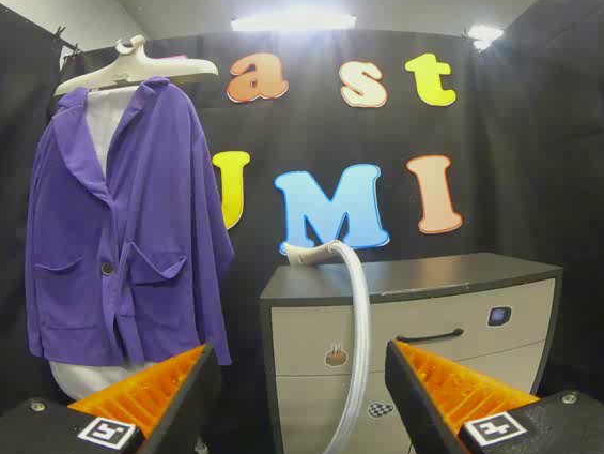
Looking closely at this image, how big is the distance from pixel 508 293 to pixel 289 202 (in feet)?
2.453

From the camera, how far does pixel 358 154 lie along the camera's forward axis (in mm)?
1118

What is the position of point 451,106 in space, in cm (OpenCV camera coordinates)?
(54.2, -48.5, 110.8)

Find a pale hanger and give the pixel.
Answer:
[135, 67]

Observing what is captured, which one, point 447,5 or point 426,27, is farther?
point 426,27

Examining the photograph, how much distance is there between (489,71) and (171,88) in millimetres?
1097

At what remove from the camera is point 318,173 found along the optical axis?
1119mm

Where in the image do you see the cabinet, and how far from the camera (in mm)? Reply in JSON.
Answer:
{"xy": [461, 314], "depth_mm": 519}

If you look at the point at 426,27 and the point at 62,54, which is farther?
the point at 426,27

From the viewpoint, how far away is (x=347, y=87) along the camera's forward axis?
1158mm

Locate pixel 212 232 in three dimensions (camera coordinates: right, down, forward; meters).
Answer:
(-0.152, 0.013, 0.581)

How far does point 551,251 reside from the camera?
0.839m

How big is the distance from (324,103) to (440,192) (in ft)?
1.744

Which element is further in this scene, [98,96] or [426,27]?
[426,27]

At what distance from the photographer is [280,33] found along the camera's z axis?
121.1 cm

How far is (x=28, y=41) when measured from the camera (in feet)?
2.941

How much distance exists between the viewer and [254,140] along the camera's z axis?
114.6cm

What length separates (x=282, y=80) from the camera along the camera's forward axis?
1175mm

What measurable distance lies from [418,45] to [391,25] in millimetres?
2089
